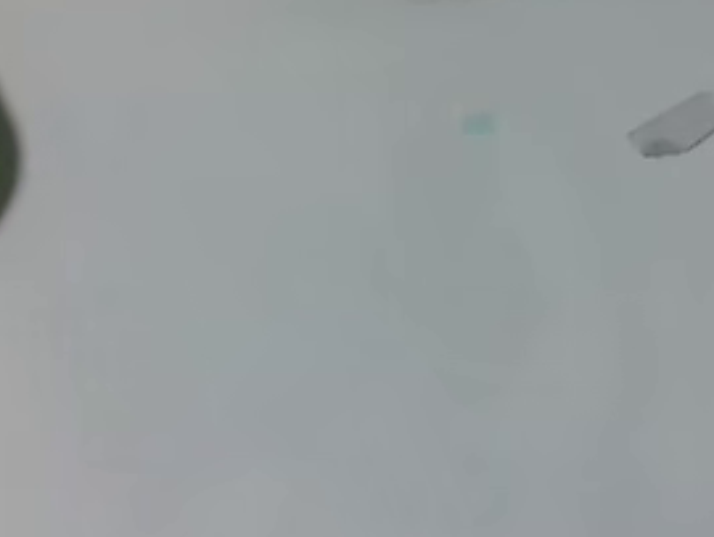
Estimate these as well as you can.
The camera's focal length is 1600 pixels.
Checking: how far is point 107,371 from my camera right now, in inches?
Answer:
15.1
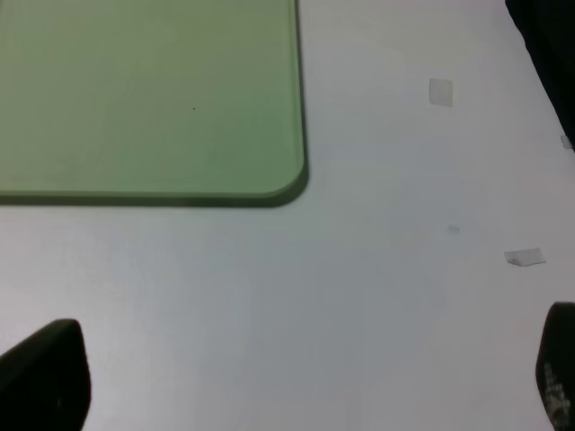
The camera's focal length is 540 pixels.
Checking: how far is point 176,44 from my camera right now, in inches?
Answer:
18.5
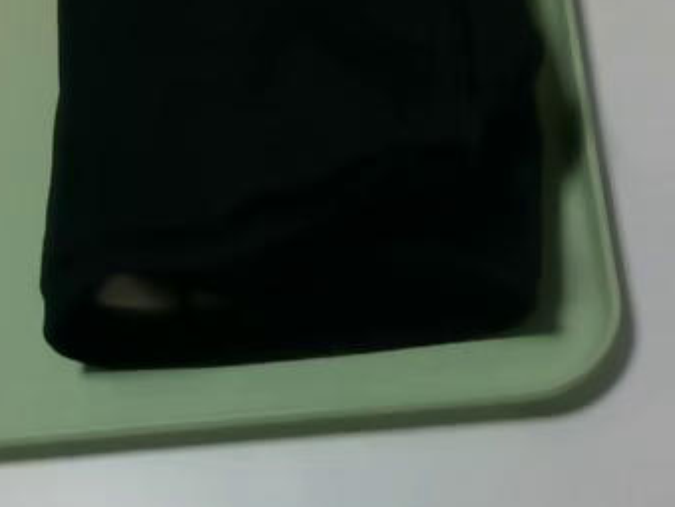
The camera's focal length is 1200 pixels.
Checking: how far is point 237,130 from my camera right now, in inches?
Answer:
15.9
